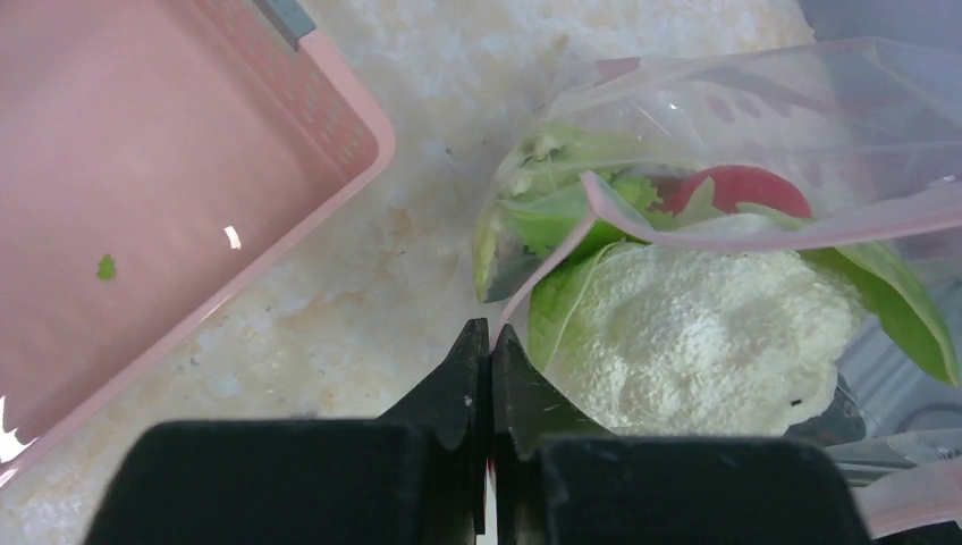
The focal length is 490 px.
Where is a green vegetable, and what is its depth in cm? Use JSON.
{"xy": [896, 300], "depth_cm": 14.8}
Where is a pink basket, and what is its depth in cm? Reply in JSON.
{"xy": [195, 127], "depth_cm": 26.8}
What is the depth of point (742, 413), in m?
0.156
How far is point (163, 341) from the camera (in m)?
0.190
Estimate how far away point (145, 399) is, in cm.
25.5
